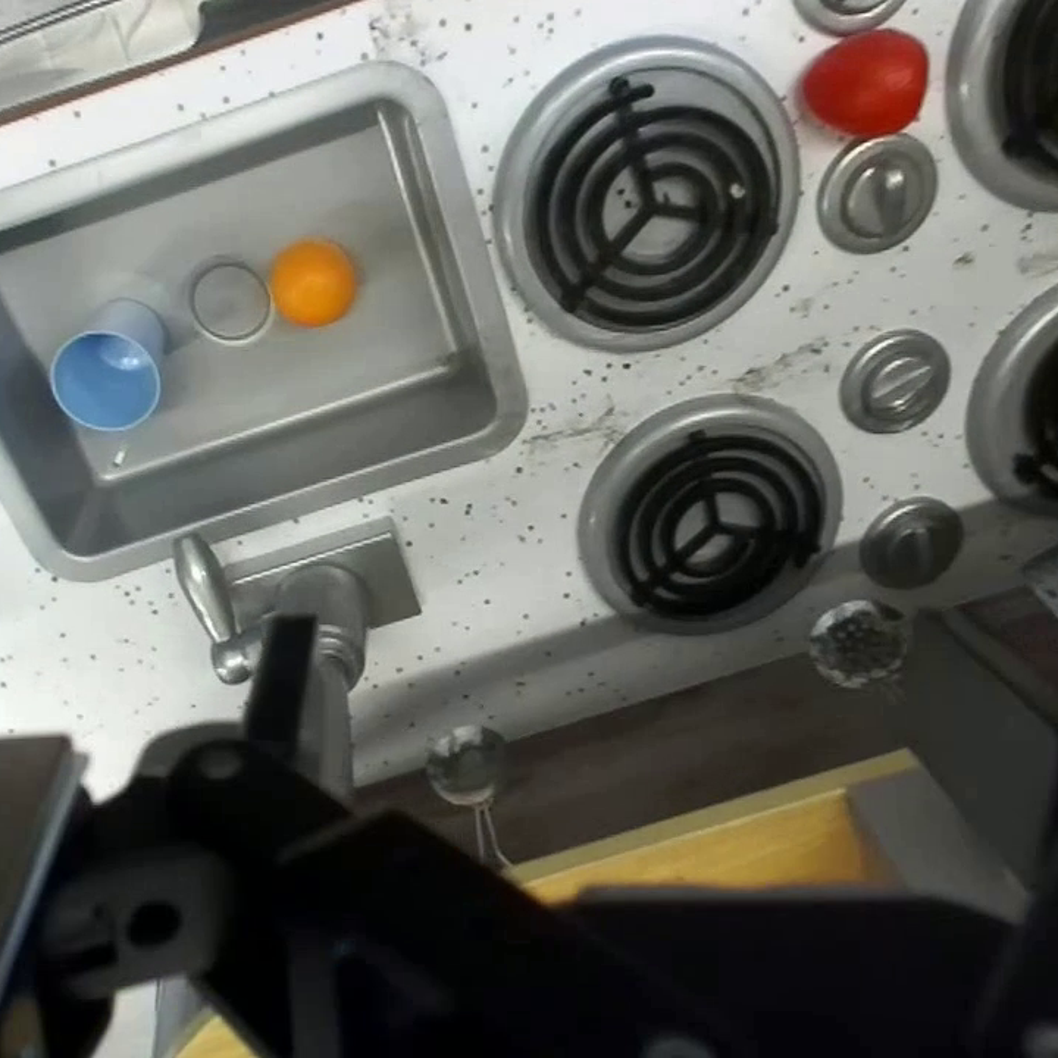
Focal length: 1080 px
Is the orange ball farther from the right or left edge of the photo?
right
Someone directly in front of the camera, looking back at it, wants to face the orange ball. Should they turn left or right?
right
